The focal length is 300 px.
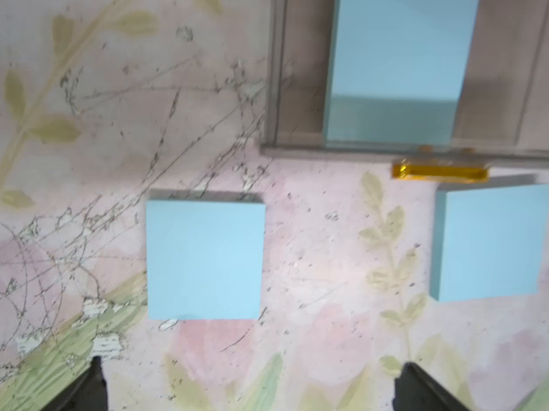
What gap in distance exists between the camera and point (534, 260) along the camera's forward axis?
0.753 ft

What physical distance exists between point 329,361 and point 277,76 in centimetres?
19.8

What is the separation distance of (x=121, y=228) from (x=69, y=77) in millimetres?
91

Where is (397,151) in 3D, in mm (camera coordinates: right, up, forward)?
(77, 32, 195)

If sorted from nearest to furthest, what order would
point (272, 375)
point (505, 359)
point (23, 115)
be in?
point (23, 115), point (272, 375), point (505, 359)

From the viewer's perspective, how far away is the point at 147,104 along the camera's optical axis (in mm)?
181

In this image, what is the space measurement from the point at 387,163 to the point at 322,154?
4.7cm

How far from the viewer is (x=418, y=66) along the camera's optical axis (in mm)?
178

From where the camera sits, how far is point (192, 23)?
0.178m

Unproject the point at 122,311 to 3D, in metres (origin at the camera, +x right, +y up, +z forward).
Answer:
(-0.108, -0.070, 0.200)

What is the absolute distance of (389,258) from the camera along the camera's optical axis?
0.224m

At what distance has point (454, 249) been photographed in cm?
21.9

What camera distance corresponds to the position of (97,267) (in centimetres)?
19.2

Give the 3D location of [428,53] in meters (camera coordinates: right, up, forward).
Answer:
(0.086, 0.080, 0.177)

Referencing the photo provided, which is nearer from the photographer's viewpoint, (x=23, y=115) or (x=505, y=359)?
(x=23, y=115)

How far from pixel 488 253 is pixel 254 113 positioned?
0.189 meters

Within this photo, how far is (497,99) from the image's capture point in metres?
0.217

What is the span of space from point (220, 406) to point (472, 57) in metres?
0.293

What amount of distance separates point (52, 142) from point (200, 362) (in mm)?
174

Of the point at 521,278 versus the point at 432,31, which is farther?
the point at 521,278

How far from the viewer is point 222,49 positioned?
0.602 feet

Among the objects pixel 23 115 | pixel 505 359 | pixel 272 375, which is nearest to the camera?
pixel 23 115

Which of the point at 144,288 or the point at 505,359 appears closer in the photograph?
the point at 144,288
